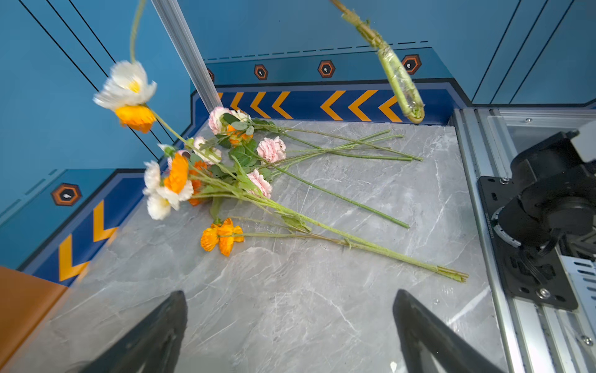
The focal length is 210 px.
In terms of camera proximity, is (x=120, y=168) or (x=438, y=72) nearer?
(x=438, y=72)

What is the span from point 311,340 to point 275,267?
115mm

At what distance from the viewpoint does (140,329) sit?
68mm

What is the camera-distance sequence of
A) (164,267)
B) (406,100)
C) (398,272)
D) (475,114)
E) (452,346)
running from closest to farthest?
(452,346)
(406,100)
(398,272)
(164,267)
(475,114)

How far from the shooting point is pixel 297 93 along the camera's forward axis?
634 mm

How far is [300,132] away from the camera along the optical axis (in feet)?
1.911

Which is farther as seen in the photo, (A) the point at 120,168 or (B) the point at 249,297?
(A) the point at 120,168

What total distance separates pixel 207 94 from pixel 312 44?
1.302 ft

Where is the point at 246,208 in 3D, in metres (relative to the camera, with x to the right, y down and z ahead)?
(-0.098, 0.053, 0.459)

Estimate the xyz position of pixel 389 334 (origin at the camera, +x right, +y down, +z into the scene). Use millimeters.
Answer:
(135, 193, 284)

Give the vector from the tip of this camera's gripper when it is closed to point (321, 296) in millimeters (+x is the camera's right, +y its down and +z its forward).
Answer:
(49, 116, 232)

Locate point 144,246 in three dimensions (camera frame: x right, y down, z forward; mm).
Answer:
(-314, 127, 448)

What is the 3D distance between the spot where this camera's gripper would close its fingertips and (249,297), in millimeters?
289

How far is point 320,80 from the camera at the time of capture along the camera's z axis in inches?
22.99

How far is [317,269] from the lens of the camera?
35.2 centimetres

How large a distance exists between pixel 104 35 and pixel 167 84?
16.1 cm

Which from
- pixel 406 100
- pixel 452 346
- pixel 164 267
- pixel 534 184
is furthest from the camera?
pixel 164 267

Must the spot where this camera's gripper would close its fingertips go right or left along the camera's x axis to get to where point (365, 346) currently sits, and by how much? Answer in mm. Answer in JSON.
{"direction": "right", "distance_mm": 101}

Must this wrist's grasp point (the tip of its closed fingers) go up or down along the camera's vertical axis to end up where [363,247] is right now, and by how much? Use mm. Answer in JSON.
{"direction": "down", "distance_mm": 53}

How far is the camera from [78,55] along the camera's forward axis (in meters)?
0.418

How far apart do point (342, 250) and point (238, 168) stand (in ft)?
0.820

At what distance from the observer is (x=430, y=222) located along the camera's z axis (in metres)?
0.365

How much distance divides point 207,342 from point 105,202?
400 mm

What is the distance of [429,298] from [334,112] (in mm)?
500

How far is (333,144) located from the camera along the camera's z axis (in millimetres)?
530

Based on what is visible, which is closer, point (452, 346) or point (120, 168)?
point (452, 346)

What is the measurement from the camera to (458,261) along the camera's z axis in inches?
12.64
